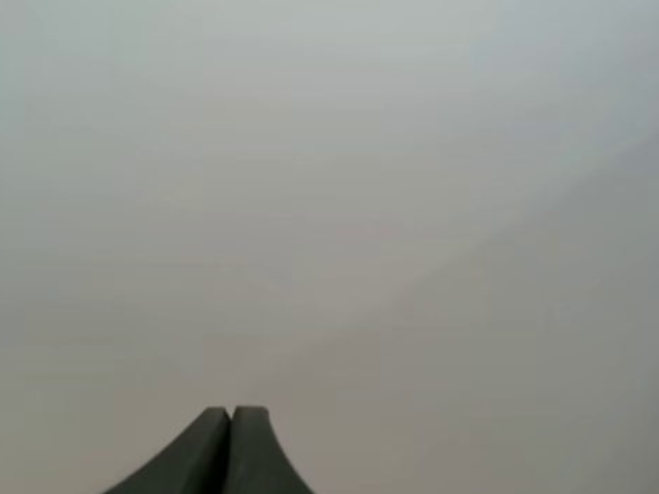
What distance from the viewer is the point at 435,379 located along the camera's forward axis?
467 millimetres

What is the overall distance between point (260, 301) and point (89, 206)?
0.164 meters

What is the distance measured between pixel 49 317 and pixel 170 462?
1.448ft

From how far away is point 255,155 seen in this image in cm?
43.7

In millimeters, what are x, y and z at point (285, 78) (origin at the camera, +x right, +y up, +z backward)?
(-35, 130, -426)

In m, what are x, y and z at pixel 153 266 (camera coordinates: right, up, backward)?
(-0.151, -0.017, -0.453)

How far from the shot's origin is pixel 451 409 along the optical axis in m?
0.471

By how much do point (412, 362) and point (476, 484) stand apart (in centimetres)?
13.2

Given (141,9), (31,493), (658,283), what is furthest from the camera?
(31,493)

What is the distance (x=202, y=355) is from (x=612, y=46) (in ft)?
1.339

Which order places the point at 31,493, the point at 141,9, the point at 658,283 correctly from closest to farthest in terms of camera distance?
the point at 141,9 < the point at 658,283 < the point at 31,493

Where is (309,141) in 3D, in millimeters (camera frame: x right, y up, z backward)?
(-17, 83, -435)

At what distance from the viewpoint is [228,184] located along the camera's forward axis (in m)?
0.441

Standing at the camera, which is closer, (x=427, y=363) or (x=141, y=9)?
(x=141, y=9)

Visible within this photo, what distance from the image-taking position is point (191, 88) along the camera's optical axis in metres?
0.427

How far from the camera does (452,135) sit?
0.434 meters

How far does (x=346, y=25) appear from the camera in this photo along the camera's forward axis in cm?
42.1

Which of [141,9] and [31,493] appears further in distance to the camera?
[31,493]

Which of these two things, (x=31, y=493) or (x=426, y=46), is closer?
(x=426, y=46)

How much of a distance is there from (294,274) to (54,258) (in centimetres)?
20.8

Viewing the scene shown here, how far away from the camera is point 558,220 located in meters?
0.445

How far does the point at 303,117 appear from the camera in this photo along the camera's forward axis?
1.416 ft

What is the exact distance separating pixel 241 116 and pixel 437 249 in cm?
19.1
